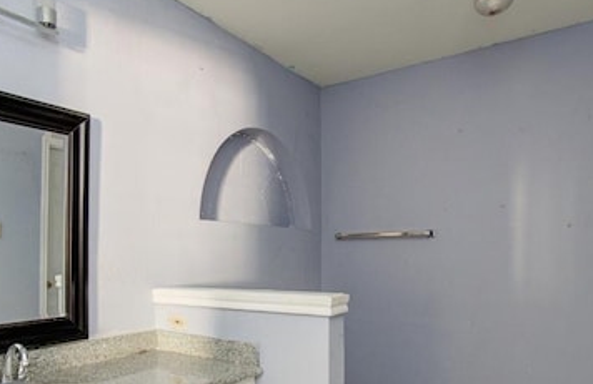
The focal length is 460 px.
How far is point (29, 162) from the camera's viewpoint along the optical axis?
1.46 m

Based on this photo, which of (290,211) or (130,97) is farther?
(290,211)

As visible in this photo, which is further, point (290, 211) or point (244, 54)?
point (290, 211)

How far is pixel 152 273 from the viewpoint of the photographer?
6.27 feet

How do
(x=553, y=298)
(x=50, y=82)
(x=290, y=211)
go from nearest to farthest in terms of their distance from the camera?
(x=50, y=82) → (x=553, y=298) → (x=290, y=211)

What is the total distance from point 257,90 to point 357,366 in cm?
194

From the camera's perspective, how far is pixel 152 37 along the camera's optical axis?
204 centimetres

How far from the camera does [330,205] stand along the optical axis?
3.37m

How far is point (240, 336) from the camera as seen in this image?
1.71 metres

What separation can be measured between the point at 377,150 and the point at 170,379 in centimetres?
225

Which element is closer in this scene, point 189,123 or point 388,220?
point 189,123

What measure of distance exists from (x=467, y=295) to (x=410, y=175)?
2.67 feet

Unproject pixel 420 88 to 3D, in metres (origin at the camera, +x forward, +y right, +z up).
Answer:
(3.18, 0.75, 0.64)

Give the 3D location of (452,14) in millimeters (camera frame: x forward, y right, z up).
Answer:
(2595, 748, 882)

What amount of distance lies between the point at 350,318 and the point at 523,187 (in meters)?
1.31

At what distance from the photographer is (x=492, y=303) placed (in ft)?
9.26

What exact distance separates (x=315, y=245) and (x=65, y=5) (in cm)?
221

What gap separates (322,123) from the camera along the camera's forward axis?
11.5 feet

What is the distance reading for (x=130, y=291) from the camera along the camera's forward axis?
179 cm

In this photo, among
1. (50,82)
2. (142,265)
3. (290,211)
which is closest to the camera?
(50,82)

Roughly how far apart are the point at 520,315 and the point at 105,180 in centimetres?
235

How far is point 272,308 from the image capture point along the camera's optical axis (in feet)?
5.40

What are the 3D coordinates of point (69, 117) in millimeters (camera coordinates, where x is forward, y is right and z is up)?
(1584, -837, 277)
